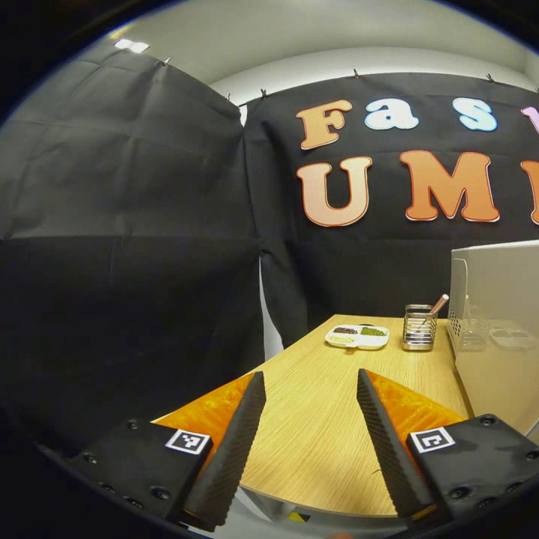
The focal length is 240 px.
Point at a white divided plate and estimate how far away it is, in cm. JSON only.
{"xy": [361, 341], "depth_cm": 54.7}
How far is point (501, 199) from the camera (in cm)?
62.3
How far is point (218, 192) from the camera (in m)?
0.840
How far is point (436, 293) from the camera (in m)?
0.795
